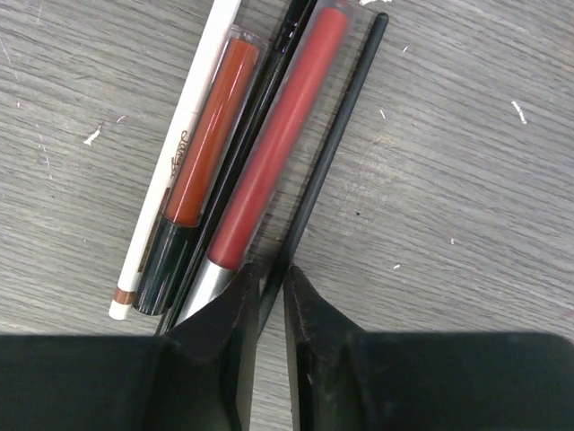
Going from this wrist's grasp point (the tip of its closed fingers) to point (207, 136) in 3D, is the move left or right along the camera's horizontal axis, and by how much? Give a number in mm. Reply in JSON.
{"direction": "left", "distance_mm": 19}

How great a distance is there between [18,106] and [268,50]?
0.286 ft

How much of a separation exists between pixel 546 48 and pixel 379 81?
0.188ft

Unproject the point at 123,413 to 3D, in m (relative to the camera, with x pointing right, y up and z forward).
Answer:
(-0.013, -0.016, 0.031)

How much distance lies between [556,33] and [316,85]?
0.275ft

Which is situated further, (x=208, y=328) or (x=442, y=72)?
(x=442, y=72)

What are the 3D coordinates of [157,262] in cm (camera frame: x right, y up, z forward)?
(-4.7, -1.7, 13.9)

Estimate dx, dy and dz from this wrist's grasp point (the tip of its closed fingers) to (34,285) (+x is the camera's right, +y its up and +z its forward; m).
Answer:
(-0.093, -0.008, 0.000)

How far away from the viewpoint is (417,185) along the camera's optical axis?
0.145 meters

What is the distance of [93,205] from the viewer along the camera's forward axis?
141 mm

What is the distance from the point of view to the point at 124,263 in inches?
5.84

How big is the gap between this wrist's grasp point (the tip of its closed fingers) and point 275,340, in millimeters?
36

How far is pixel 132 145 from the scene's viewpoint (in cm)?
13.5

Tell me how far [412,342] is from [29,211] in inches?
5.94

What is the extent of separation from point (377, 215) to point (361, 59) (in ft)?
0.183

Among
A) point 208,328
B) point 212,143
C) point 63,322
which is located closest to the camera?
point 208,328

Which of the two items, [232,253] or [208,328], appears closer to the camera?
[208,328]

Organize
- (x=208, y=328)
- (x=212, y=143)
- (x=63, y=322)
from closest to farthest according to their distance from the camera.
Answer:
(x=208, y=328) → (x=212, y=143) → (x=63, y=322)

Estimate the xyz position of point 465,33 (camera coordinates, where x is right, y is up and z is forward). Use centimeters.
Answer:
(5.9, 6.0, 13.0)

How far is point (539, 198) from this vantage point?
0.150 m

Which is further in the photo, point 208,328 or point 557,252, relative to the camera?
point 557,252

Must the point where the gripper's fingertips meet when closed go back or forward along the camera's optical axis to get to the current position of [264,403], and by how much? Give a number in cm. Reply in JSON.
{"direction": "forward", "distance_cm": 2.4}

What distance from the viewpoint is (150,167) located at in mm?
138

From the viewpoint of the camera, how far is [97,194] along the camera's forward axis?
0.459 ft

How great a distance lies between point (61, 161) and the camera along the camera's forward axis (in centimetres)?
13.5

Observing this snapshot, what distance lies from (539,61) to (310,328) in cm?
12.4

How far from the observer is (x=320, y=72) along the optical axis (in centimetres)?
12.3
